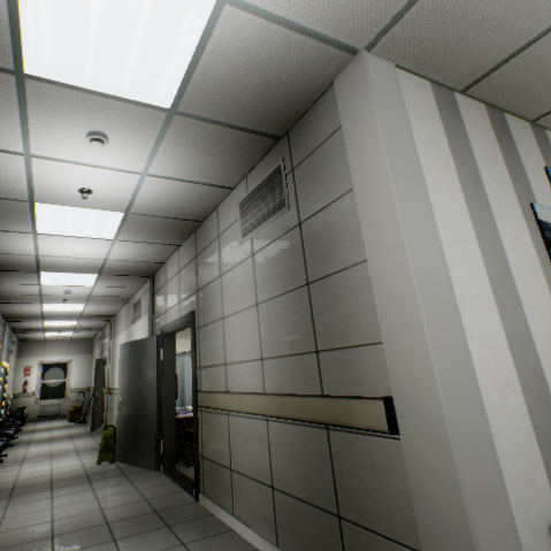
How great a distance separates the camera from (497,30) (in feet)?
7.56

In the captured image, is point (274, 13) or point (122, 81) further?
point (122, 81)

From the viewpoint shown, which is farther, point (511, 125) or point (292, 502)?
point (511, 125)

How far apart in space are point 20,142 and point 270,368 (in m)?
2.81

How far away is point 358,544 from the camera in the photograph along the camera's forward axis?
2.32m

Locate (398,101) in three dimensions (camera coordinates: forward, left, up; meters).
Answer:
(2.36, -0.80, 1.14)

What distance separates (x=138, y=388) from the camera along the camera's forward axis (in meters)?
6.49

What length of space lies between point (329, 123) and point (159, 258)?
435 cm

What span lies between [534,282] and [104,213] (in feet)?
13.8

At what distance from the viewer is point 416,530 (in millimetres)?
1989

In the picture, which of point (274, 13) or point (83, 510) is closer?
point (274, 13)

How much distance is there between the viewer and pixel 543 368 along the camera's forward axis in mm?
2390

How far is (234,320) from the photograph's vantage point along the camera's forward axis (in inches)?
153

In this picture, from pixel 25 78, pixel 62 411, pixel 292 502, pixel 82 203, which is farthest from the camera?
pixel 62 411

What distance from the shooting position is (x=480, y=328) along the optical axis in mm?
2185

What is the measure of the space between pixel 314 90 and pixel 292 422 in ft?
8.17

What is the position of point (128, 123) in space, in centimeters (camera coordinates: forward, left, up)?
(273, 117, 121)

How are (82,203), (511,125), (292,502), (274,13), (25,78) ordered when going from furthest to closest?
(82,203)
(511,125)
(292,502)
(25,78)
(274,13)

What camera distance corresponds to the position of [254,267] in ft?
11.6

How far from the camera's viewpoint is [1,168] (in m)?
3.12

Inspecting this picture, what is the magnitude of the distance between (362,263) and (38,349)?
58.5 ft

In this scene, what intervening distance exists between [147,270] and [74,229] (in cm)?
230

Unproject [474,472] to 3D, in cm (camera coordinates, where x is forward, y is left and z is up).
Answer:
(182, -88, -87)
